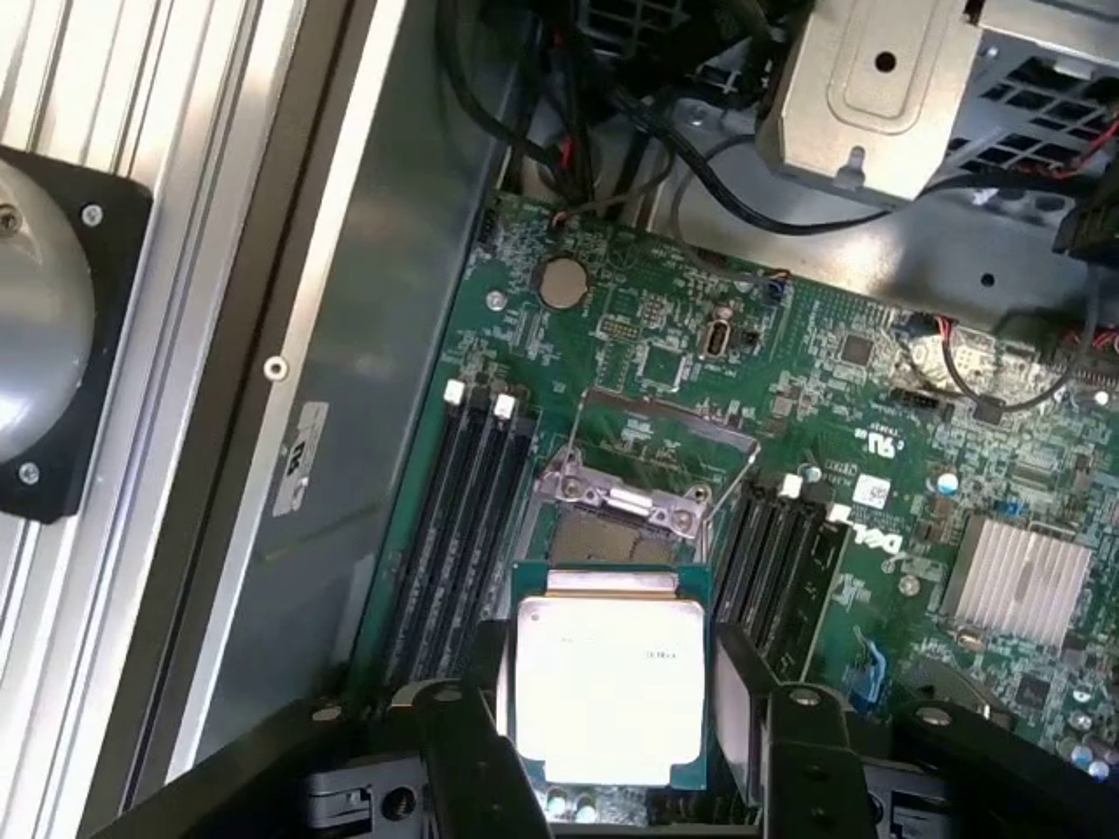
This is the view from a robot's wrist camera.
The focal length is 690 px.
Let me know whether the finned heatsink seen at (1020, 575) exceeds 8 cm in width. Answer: no
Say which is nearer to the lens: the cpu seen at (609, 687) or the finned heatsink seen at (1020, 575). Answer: the cpu
